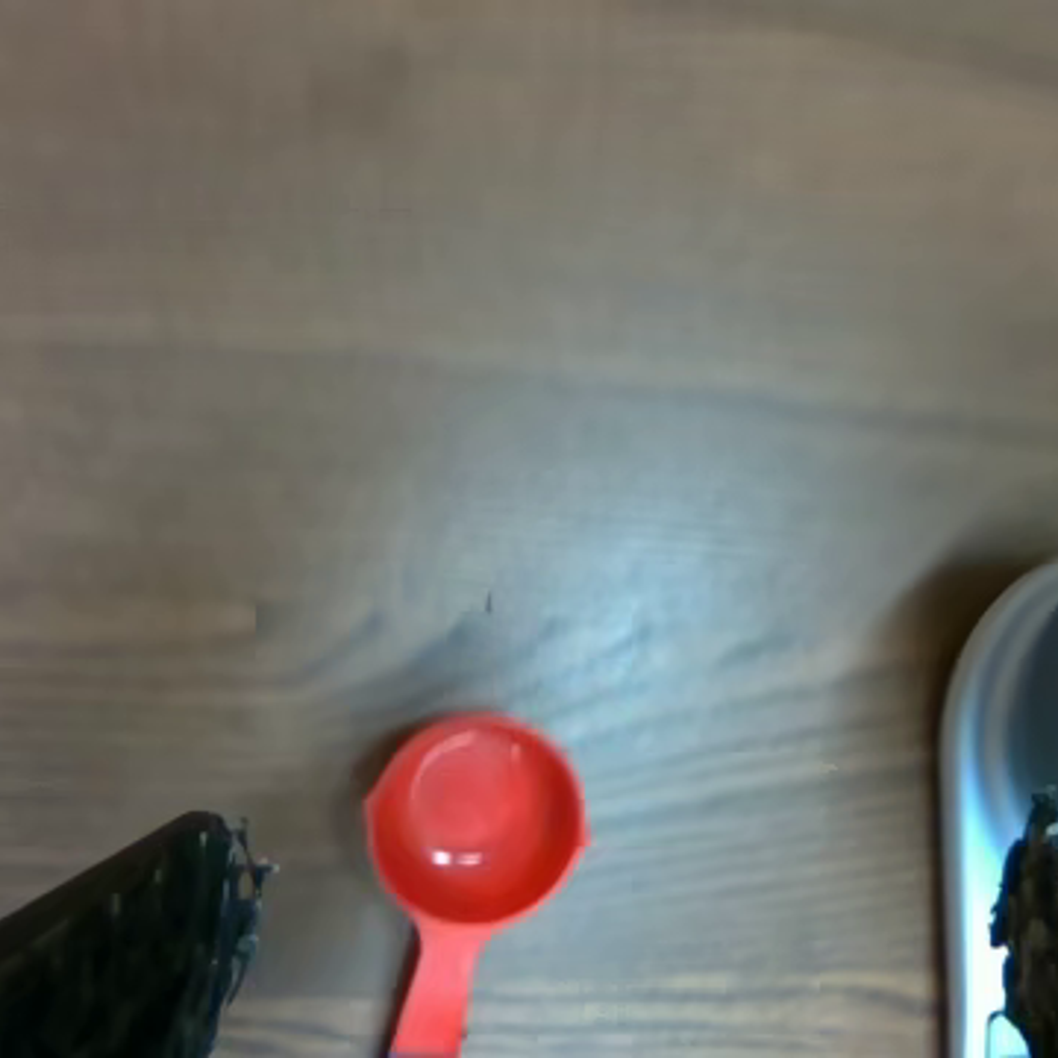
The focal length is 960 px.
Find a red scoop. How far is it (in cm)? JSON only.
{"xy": [477, 806], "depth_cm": 30.5}
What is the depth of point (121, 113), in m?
0.319
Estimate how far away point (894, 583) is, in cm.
36.5
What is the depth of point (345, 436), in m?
0.322
